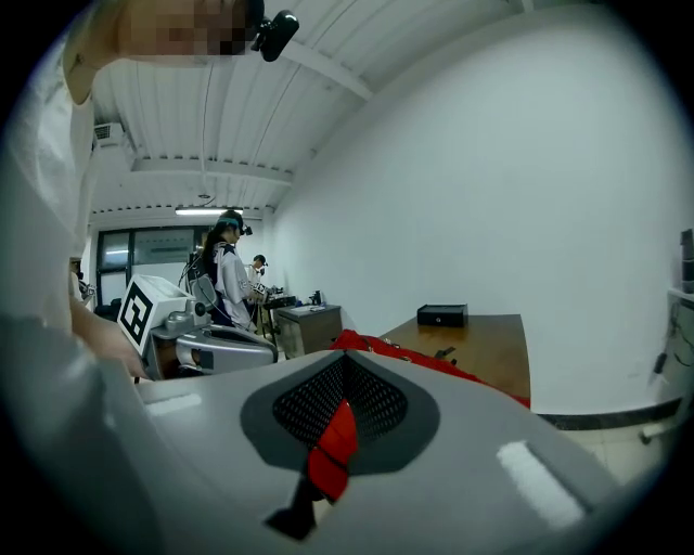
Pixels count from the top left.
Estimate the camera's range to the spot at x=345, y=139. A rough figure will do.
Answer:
around 1.3 meters
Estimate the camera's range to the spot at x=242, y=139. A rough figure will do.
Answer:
around 1.4 meters
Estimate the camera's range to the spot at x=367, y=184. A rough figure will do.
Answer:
around 1.2 meters
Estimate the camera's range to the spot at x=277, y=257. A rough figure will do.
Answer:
around 3.0 meters
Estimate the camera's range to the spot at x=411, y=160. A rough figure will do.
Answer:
around 0.9 meters
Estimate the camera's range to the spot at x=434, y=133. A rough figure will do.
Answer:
around 0.8 meters
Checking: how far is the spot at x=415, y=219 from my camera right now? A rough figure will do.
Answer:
around 1.0 meters
